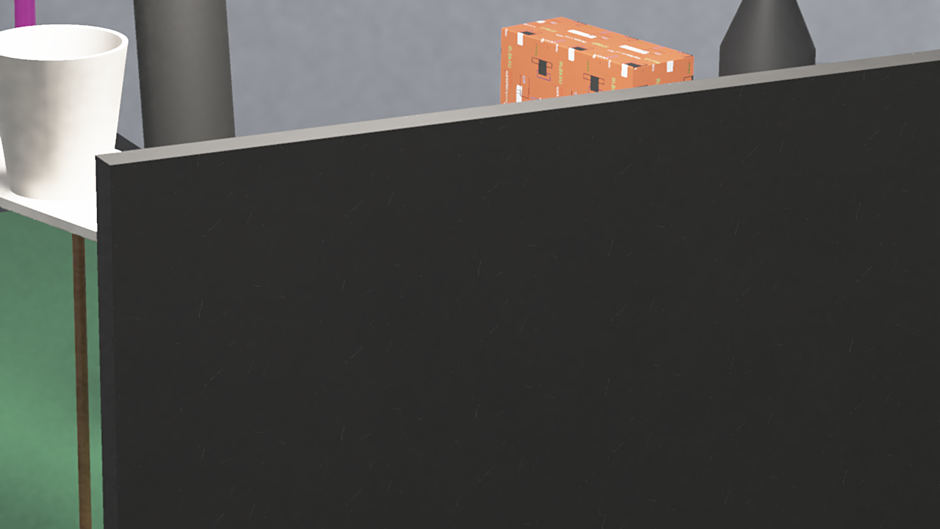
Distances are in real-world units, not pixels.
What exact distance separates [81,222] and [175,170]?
12.57 inches

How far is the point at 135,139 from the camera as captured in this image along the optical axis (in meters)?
5.811

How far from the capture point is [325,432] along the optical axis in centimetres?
171.1

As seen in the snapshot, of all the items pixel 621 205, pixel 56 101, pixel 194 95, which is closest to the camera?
pixel 621 205

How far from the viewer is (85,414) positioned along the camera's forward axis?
2.069 metres

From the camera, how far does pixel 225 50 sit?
224.3 centimetres

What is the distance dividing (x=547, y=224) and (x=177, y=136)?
0.553 metres

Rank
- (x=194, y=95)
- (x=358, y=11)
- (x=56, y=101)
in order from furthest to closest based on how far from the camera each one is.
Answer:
(x=358, y=11) → (x=194, y=95) → (x=56, y=101)

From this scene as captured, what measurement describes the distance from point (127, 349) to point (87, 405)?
1.417 ft

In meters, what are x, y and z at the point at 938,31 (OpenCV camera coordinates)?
(0.746, -0.371, 5.319)

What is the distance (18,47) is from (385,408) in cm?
41.9

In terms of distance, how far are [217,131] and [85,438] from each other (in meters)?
0.268

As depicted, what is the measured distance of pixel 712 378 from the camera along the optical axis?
181.6 cm

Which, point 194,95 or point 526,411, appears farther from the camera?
point 194,95

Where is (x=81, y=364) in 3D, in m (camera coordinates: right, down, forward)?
(-0.239, 0.061, 2.058)

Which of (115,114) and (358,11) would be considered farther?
(358,11)

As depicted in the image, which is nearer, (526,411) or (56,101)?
(526,411)

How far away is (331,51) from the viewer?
565.0 cm

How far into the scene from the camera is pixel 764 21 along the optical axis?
8.553ft

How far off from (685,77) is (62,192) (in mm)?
676

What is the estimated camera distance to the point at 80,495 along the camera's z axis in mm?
2086

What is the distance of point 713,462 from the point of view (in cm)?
183.2

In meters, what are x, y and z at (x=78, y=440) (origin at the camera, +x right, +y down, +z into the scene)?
(-0.243, 0.109, 2.075)
